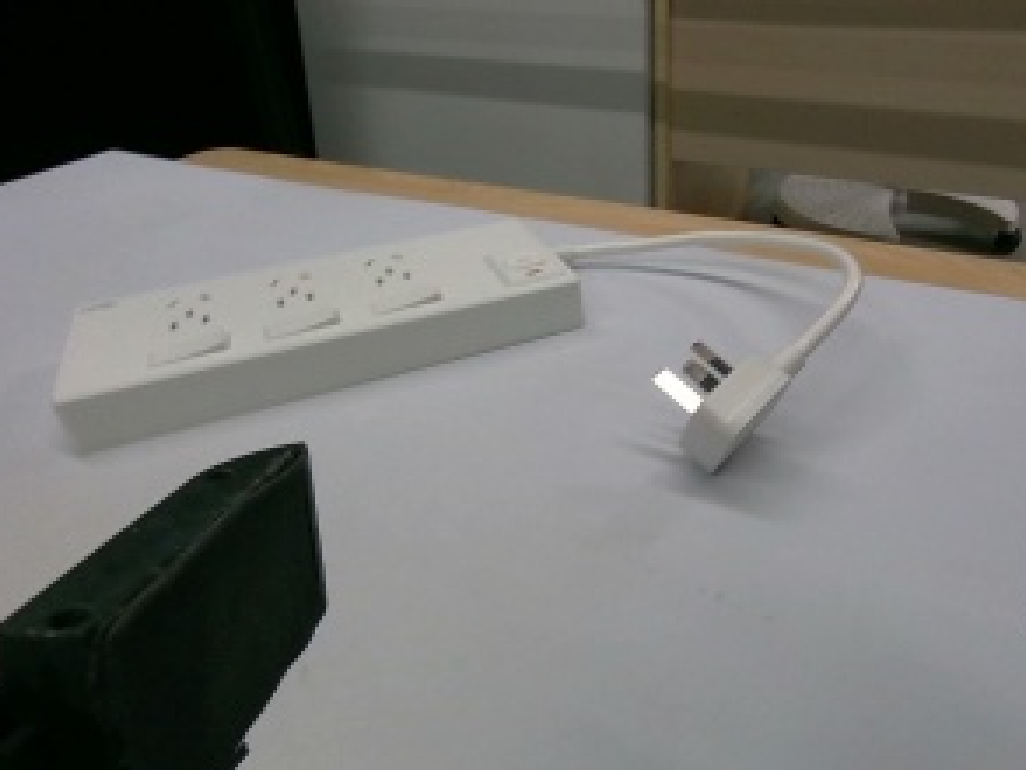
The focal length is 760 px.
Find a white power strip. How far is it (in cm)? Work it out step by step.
Position in the image: (204, 351)
Opposite edges: (56, 386), (559, 260)
Apparent size = sqrt((559 - 56)^2 + (386 - 260)^2) = 519 px
Physical size: about 20.8 cm
Distance from the camera = focal length * physical size / apparent size = 760 * 20.8 / 519 = 30.5 cm
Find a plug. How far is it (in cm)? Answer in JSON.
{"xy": [726, 393], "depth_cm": 24.6}
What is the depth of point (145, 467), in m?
0.282
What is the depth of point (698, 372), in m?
0.266
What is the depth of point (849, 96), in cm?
134.2
